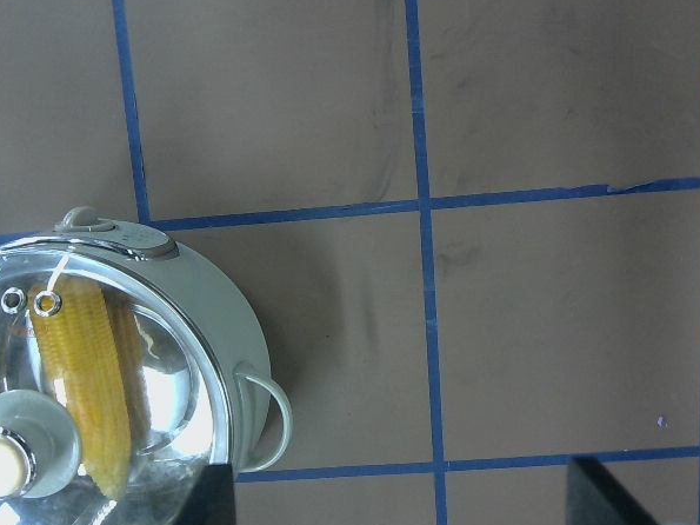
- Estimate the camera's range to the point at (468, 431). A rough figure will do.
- 49 centimetres.
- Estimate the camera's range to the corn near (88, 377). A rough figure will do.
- 40 centimetres.
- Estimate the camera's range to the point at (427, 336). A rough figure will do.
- 48 centimetres.
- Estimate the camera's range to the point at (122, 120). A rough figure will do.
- 47 centimetres.
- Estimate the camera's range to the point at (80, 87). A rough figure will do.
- 46 centimetres.
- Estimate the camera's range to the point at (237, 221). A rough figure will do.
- 47 centimetres.
